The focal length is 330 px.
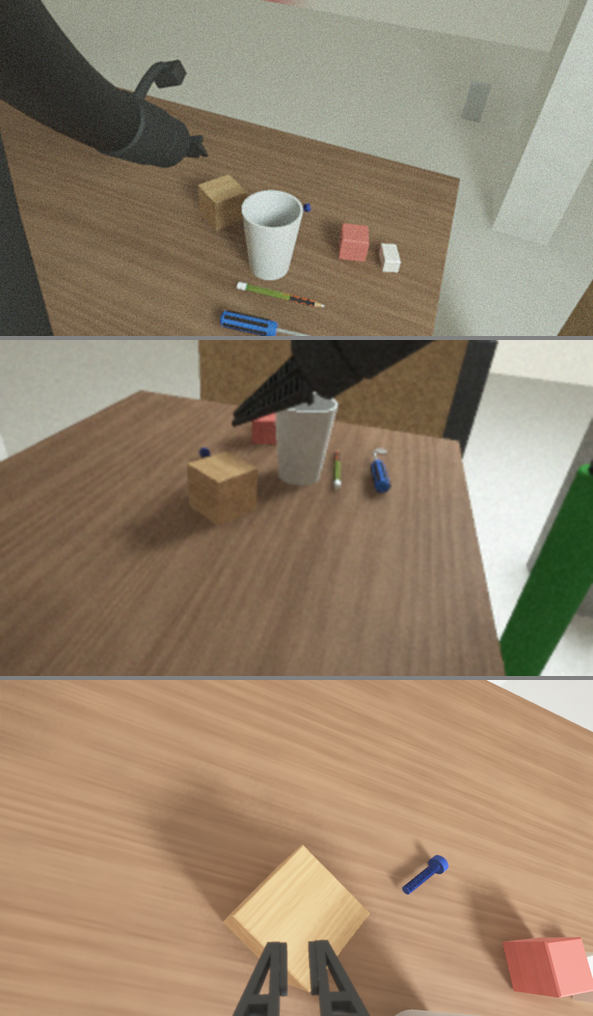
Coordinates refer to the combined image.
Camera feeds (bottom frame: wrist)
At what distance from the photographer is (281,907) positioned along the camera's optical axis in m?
0.18

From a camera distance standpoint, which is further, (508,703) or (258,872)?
(508,703)

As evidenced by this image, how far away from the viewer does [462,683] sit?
1.209 feet

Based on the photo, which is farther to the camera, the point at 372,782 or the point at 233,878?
the point at 372,782

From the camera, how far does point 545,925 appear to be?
1.020ft

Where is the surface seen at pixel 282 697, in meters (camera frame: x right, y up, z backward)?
(-0.013, 0.131, -0.291)

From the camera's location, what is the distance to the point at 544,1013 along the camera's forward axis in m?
0.28

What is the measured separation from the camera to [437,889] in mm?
286

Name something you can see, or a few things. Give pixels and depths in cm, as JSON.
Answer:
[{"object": "bolt", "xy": [433, 867], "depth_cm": 27.7}, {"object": "block", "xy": [298, 913], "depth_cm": 18.5}]

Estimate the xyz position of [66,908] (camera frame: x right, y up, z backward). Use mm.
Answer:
(-140, -37, -203)

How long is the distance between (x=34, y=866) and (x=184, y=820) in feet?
0.30

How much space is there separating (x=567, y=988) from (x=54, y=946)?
35.1 cm

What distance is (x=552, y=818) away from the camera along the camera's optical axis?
1.159 ft

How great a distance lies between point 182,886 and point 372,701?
0.802ft

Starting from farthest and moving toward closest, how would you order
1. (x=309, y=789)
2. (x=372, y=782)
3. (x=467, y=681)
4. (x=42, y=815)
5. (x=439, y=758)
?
(x=467, y=681) → (x=439, y=758) → (x=372, y=782) → (x=309, y=789) → (x=42, y=815)

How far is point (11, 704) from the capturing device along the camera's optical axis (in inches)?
8.84

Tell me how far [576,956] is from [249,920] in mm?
261

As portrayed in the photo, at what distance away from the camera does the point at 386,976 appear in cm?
25.1
